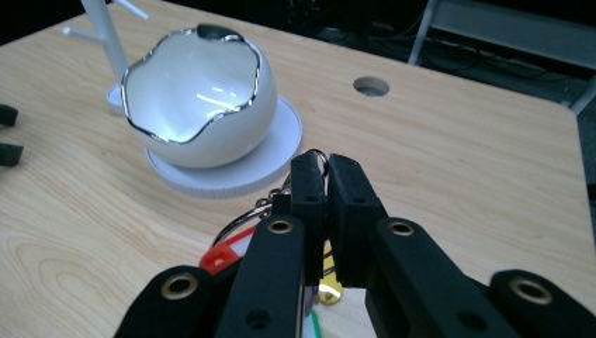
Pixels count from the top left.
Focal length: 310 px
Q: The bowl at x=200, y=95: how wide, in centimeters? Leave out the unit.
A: 12.2
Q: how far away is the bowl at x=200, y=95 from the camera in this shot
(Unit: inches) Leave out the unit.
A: 13.2
